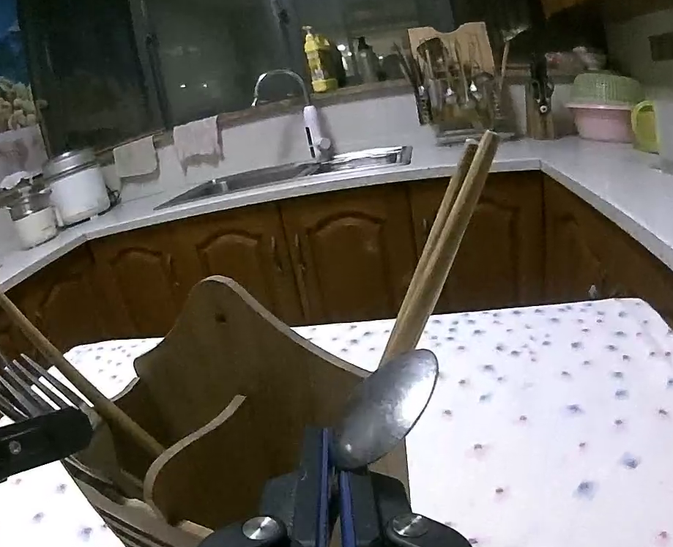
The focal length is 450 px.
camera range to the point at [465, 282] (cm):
119.6
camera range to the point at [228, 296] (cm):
17.3
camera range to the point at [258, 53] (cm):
171.9
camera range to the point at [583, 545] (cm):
19.5
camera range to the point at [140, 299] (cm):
140.1
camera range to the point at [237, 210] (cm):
123.2
